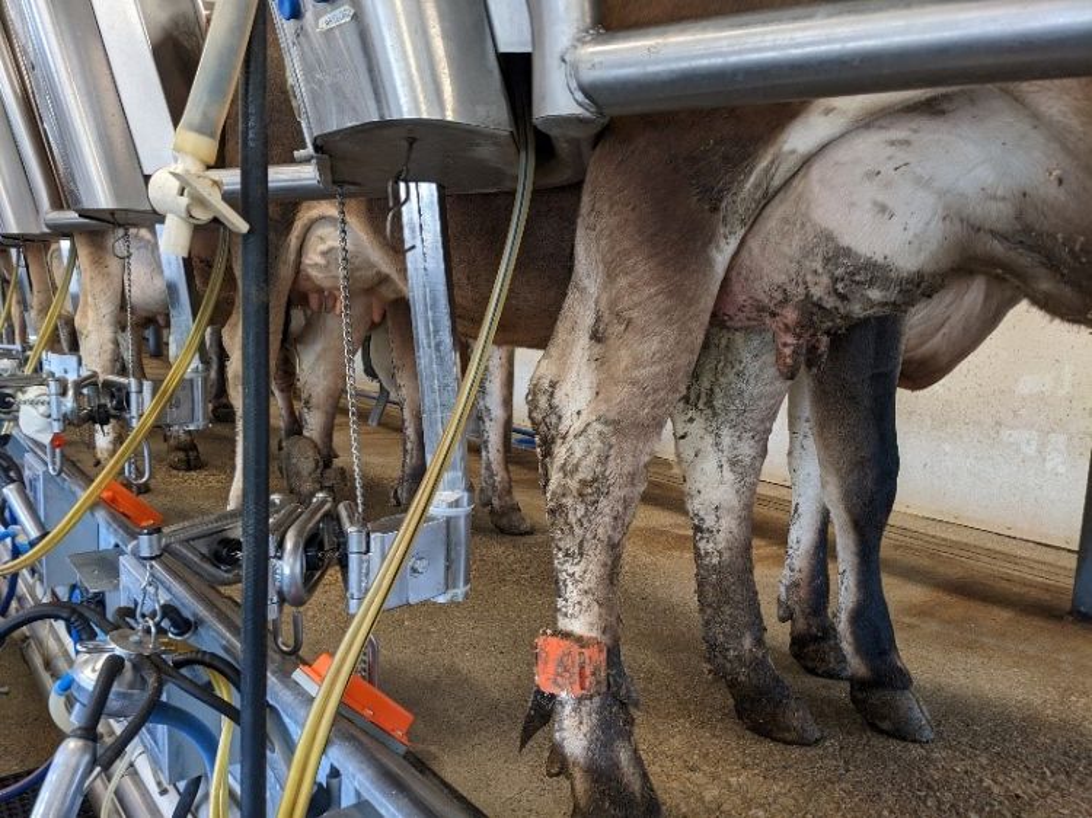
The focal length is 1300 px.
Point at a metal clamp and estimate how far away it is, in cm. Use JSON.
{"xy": [300, 549], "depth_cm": 121.8}
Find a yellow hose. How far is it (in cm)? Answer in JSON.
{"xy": [51, 315], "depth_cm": 238.8}
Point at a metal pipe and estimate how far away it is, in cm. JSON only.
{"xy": [437, 366], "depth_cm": 133.1}
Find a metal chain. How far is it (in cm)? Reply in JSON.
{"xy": [350, 348], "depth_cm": 135.5}
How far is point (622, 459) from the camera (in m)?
1.441
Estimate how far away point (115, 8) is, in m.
2.051
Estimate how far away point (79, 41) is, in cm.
204.6
